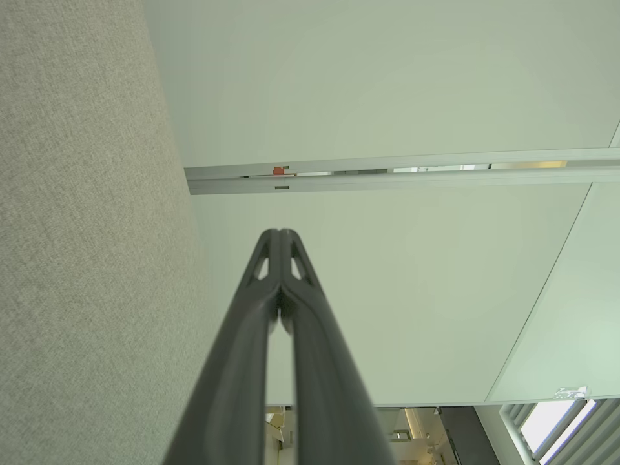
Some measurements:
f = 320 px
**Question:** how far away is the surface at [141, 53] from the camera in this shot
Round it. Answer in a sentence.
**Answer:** The distance from the camera to the surface at [141, 53] is 28 cm.

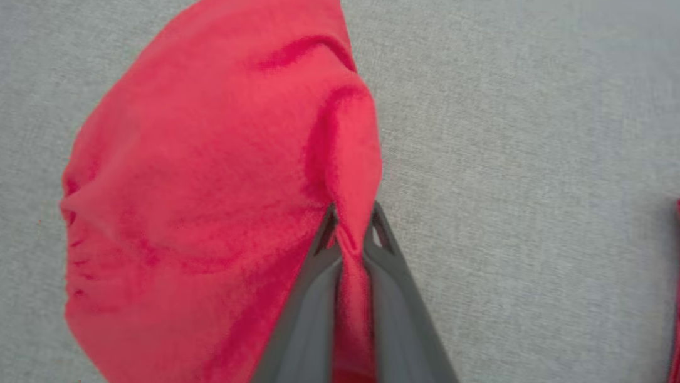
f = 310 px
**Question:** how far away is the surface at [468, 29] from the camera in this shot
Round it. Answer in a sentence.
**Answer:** The distance from the camera to the surface at [468, 29] is 21 cm.

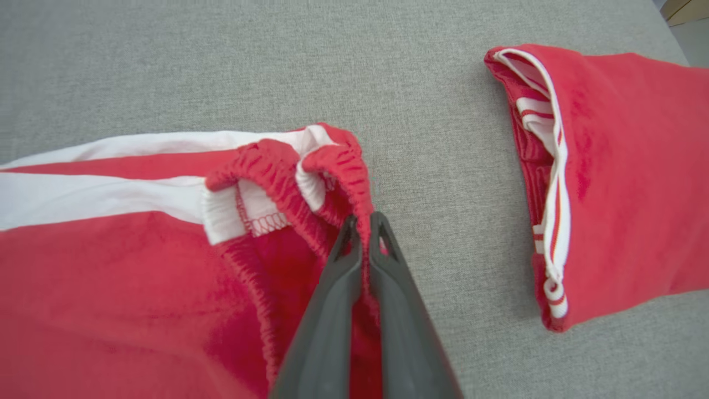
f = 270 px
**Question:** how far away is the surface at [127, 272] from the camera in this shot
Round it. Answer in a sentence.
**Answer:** The distance from the camera to the surface at [127, 272] is 14 cm.

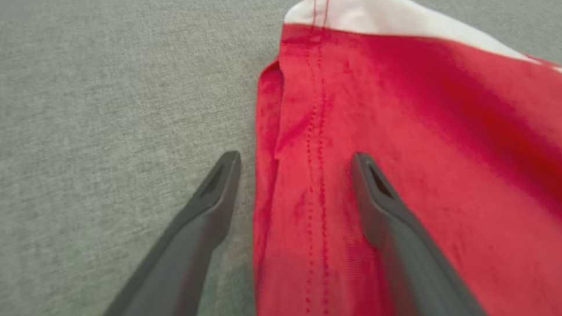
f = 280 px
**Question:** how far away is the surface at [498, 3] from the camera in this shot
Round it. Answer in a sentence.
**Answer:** The distance from the camera to the surface at [498, 3] is 22 cm.

